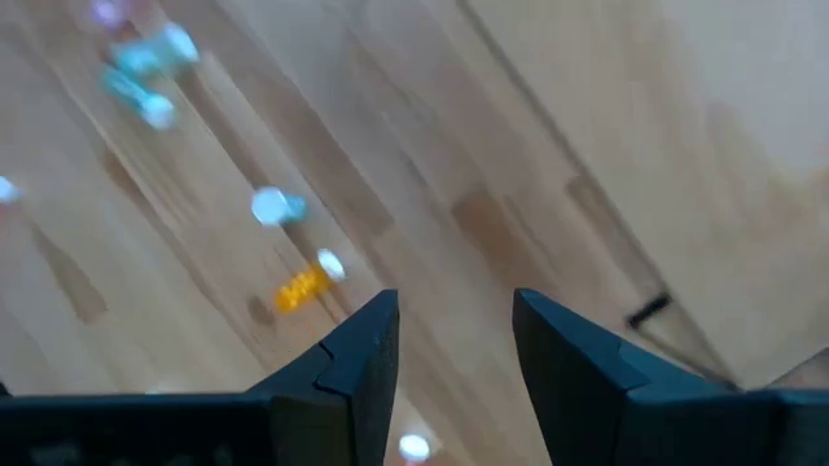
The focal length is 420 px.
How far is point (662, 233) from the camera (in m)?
0.224
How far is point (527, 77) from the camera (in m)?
0.224
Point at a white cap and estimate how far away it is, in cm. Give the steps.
Location: (329, 263)
Edges: (320, 249), (341, 278)
Apparent size = √((341 - 320)² + (278 - 249)²) = 36 px
True size ≈ 3.3 cm
Depth = focal length · true size / apparent size = 420 · 3.3 / 36 = 38.5 cm
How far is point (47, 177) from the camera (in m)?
0.392
